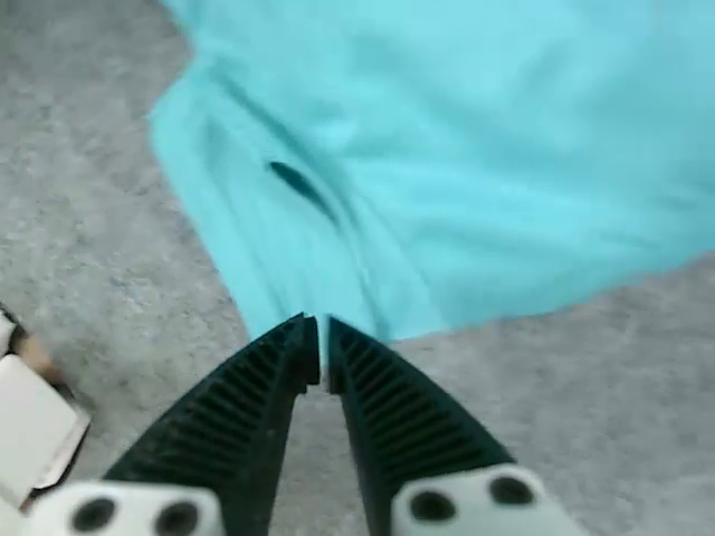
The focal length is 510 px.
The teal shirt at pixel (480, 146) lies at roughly 0.183 meters from the camera.
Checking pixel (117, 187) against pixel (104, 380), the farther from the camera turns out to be pixel (104, 380).
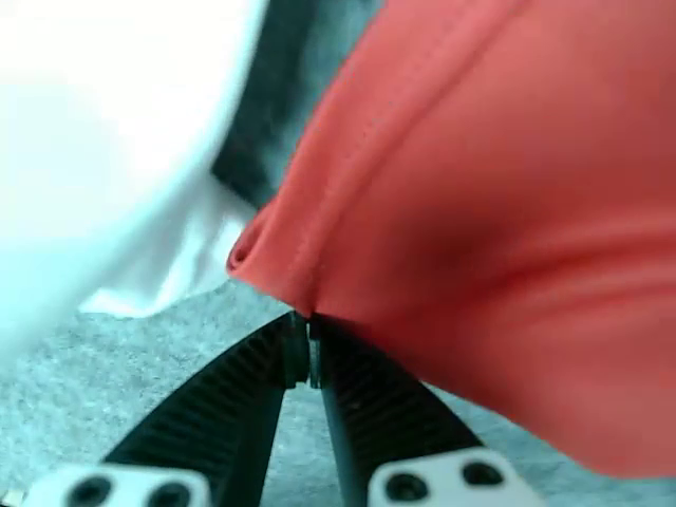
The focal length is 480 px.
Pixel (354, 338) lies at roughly 0.116 meters from the camera.
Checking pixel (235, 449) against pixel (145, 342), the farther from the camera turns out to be pixel (145, 342).
